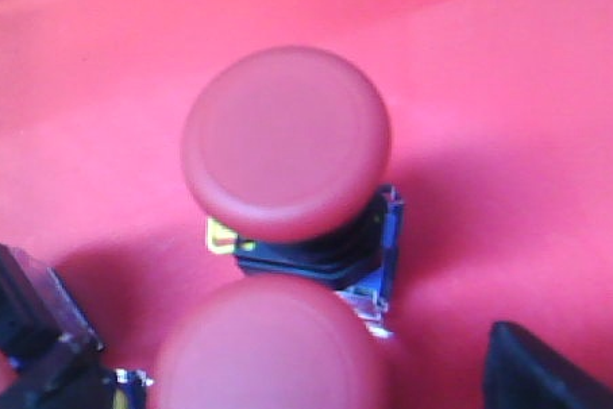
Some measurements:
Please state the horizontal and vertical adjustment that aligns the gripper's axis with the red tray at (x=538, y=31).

Move the gripper 72mm to the right and 47mm up.

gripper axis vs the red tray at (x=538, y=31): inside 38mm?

Nope

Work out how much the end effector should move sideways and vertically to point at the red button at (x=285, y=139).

Translate 4mm to the left and 39mm up.

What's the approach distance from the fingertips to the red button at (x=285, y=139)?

It's 16mm.

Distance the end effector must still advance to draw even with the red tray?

Approx. 111mm.

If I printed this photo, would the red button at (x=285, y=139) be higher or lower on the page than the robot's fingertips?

In the photo, the red button at (x=285, y=139) appears higher than the robot's fingertips.

